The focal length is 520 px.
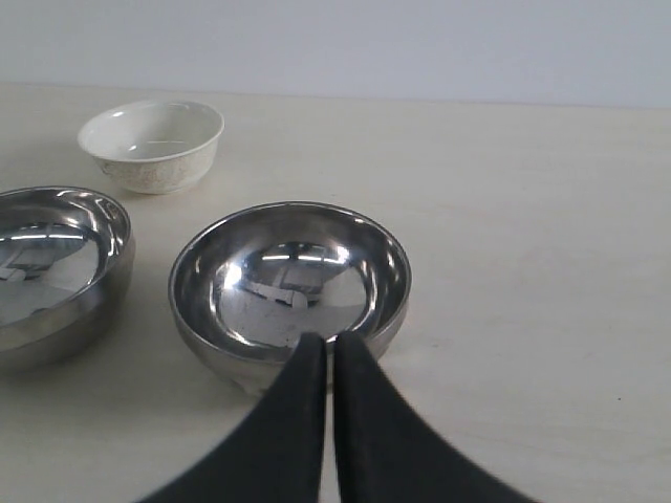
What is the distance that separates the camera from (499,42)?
1.955ft

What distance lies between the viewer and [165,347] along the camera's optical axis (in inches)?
13.14

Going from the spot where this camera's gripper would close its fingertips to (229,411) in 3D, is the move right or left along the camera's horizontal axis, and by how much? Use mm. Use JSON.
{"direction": "left", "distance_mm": 60}

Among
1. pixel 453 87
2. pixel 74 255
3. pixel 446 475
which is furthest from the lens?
pixel 453 87

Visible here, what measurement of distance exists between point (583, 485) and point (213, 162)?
41.3 cm

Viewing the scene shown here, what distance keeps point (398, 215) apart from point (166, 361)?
230mm

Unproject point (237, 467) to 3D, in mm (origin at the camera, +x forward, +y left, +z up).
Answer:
(66, 12, -30)

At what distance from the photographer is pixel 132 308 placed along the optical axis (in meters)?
0.361

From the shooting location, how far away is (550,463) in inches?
10.88

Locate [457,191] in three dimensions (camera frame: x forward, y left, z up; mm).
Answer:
(490, -117, 37)

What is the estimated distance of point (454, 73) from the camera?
24.68 inches

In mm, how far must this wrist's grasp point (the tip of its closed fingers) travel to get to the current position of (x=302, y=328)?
208

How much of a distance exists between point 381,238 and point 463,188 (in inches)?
7.97

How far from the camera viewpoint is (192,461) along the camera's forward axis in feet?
0.898

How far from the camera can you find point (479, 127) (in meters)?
0.602

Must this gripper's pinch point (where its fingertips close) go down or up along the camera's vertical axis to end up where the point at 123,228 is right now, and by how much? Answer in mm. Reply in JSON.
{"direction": "up", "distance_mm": 33}

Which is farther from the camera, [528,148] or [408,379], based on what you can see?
[528,148]

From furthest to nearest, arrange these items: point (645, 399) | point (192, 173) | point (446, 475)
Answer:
1. point (192, 173)
2. point (645, 399)
3. point (446, 475)

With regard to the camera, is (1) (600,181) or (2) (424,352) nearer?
(2) (424,352)

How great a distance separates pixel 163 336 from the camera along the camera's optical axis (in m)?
0.341

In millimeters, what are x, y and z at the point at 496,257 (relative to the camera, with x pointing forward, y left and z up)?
(412, -129, -22)

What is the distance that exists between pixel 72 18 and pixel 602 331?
65.4cm

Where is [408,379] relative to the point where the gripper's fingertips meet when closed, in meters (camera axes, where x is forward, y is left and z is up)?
(0.197, -0.046, -0.060)

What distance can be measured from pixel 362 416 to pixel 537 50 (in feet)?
2.005

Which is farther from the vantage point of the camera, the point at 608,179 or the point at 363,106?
the point at 363,106

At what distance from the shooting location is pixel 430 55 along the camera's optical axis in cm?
61.5

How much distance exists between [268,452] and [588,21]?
630 mm
